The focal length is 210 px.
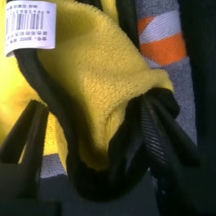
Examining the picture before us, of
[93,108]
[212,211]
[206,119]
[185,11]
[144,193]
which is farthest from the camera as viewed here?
[144,193]

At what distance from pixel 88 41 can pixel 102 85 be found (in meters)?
0.024

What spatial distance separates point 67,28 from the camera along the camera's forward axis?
0.101m

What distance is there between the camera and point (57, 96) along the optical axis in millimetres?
94

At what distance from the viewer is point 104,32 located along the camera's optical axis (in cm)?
10.1

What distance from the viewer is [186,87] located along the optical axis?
0.168 meters

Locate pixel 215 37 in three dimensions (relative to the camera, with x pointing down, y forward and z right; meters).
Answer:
(-0.053, 0.168, 0.078)

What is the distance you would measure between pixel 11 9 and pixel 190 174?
0.091 metres

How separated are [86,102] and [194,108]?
111 millimetres

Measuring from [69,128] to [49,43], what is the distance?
41 mm

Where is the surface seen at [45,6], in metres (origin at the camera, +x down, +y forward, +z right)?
(-0.040, 0.080, -0.025)

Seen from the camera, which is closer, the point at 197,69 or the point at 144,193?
the point at 197,69

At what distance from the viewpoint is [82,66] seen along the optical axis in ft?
0.320

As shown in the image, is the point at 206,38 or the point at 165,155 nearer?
the point at 165,155

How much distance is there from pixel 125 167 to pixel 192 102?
0.095 metres

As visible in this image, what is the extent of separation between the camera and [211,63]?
0.174m

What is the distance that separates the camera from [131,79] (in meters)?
0.096

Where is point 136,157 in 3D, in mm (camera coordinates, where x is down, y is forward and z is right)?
(25, 109, 14)

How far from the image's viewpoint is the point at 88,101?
9.7cm

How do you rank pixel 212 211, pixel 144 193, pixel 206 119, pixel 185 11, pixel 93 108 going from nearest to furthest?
pixel 212 211
pixel 93 108
pixel 185 11
pixel 206 119
pixel 144 193

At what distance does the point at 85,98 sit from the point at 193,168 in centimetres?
5.2

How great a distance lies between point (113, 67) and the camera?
9.9cm

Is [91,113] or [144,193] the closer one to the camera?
[91,113]
